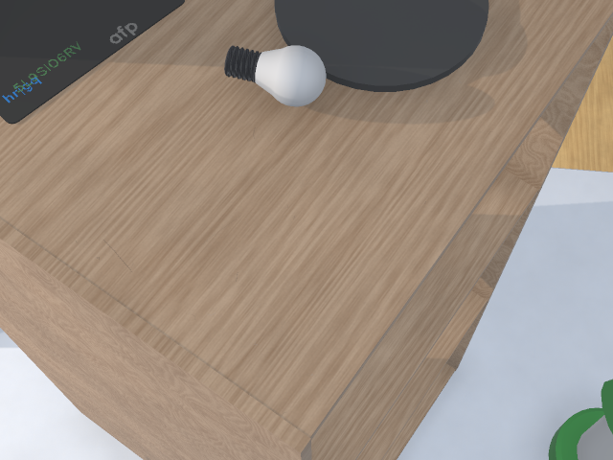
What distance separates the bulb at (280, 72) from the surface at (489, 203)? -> The estimated distance from the surface at (489, 203) to the bulb at (280, 72) is 0.233 m.
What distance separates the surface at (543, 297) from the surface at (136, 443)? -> The estimated distance from the surface at (136, 443) to the surface at (543, 297) is 0.424 m.
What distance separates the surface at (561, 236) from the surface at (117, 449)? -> The estimated distance from the surface at (117, 449) to the surface at (561, 236) is 0.489 m.
